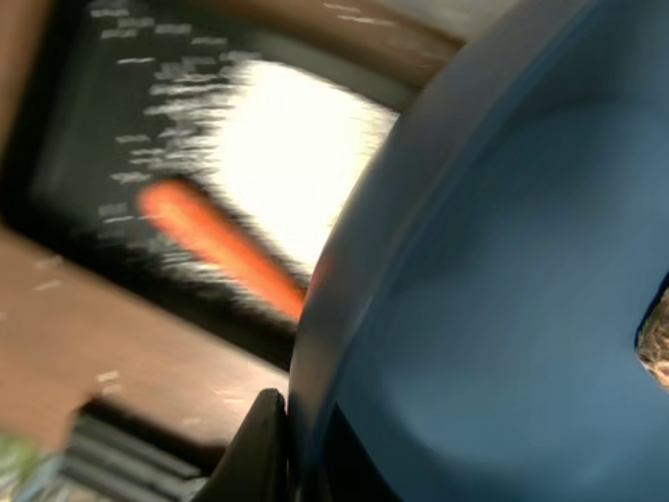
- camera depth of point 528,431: 6in
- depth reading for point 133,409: 13in
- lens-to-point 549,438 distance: 6in
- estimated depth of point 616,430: 6in
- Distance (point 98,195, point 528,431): 12in
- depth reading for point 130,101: 12in
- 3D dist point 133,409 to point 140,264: 5in
